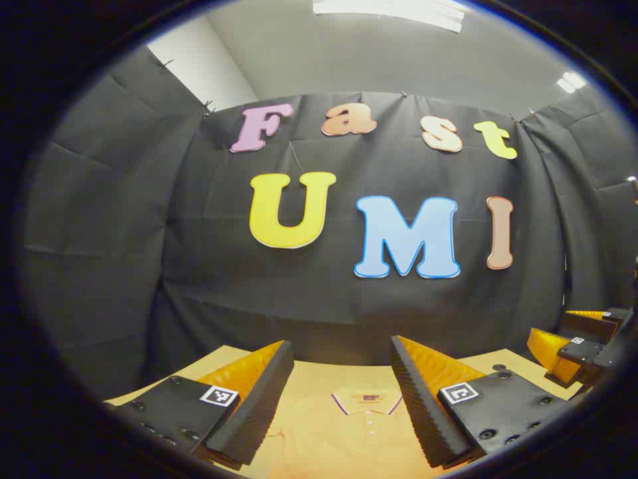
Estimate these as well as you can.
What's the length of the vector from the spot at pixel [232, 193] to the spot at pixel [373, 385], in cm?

90.4 centimetres

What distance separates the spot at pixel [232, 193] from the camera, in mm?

812 millimetres

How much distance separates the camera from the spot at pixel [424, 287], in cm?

63.7 centimetres

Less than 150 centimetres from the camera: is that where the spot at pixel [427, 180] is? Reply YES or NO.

YES

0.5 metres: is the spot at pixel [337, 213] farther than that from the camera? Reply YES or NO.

YES

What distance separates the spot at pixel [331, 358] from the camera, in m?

0.650 metres

